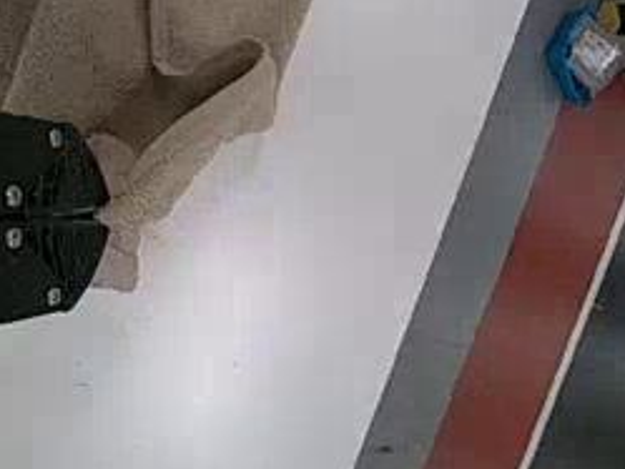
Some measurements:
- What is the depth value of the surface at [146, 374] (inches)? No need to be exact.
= 13
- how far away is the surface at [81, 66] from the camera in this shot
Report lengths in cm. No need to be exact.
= 25
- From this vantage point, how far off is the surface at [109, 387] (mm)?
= 318
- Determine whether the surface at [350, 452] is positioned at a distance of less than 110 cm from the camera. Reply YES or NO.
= YES.
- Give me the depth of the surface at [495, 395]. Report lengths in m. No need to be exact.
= 2.34
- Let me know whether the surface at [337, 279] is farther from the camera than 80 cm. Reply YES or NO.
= NO.
